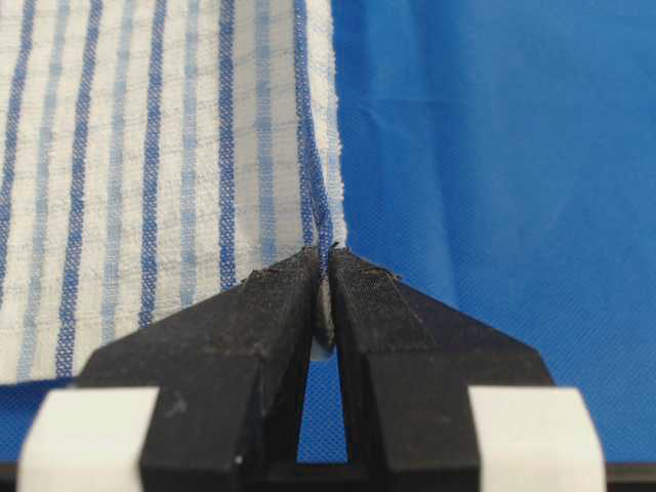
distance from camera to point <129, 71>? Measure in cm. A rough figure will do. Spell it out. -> twenty centimetres
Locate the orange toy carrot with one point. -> not visible
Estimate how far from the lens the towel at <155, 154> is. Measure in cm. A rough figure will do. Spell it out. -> nineteen centimetres
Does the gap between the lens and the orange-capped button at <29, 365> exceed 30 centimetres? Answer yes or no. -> not found
